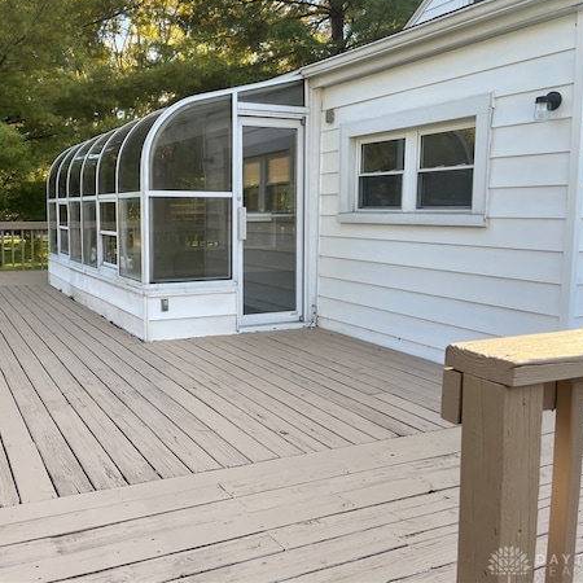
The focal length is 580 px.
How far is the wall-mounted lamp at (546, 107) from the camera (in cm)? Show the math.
Edge pixels: (548, 91), (548, 119)
Physical span ≈ 16.6 cm
Apparent span = 119 − 91 = 28 px
Distance from the camera = focal length × physical span / apparent span = 580 × 16.6 / 28 = 343.9 cm
